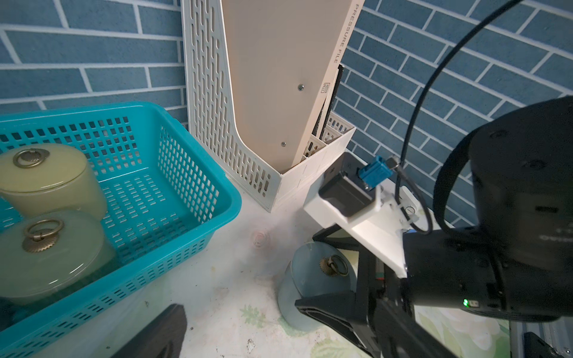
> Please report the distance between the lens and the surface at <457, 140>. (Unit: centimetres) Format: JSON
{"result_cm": 49.2}
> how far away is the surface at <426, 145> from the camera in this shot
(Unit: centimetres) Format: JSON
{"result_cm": 54.3}
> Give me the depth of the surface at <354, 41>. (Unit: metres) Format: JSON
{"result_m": 0.558}
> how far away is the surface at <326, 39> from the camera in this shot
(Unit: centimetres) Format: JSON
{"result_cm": 23.7}
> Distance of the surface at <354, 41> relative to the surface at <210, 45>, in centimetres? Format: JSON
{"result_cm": 44.4}
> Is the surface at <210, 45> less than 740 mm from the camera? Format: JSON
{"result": true}
